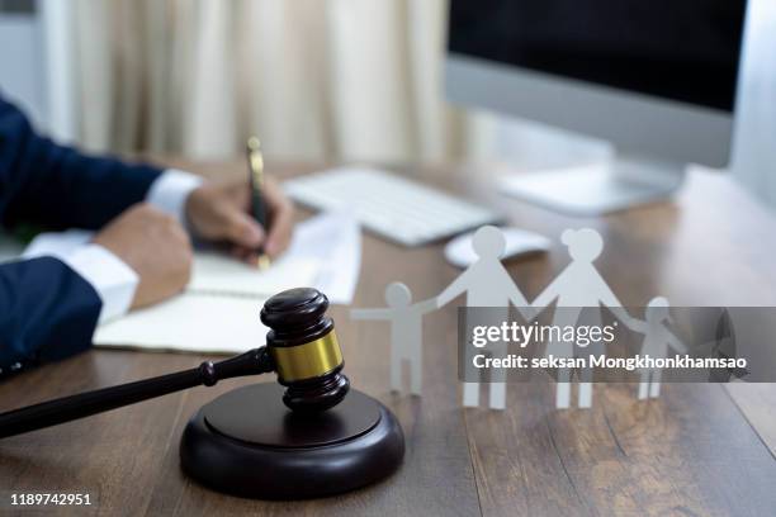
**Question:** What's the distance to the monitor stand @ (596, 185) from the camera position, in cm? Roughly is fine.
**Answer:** 169 centimeters

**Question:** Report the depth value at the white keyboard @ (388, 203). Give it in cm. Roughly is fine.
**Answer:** 159 centimeters

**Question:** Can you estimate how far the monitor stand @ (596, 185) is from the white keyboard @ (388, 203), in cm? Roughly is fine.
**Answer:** 25 centimeters

